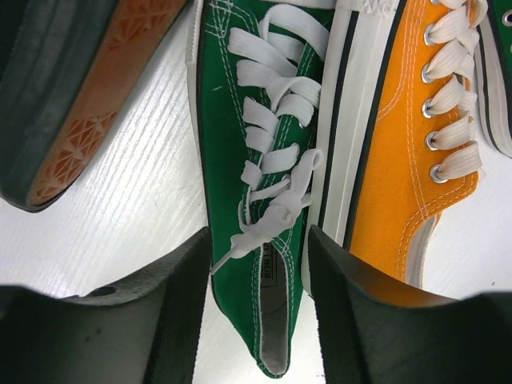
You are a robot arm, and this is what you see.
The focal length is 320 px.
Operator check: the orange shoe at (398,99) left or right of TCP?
Right.

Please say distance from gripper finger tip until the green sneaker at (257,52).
8.7 centimetres.

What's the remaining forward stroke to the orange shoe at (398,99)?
4.8 centimetres.

